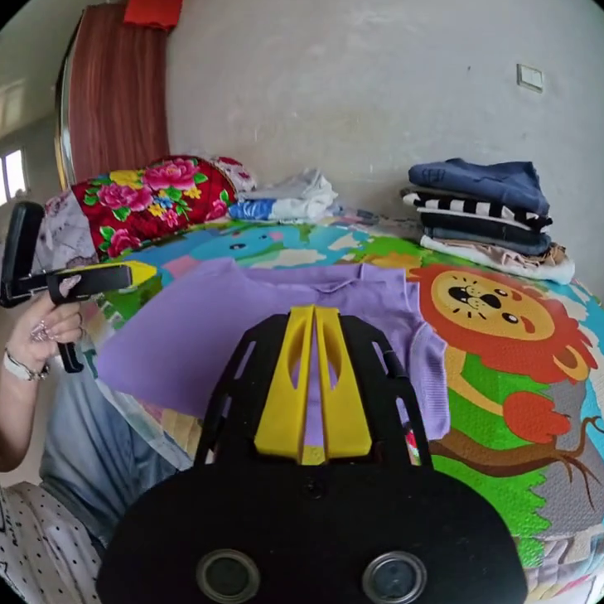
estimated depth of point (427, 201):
0.684 metres
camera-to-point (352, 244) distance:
0.787 metres
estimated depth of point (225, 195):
1.244 metres
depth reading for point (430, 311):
0.419 metres
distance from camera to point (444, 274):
0.564 metres
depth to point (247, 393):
0.073 metres
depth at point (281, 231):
0.956 metres
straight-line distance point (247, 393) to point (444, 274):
0.645 metres
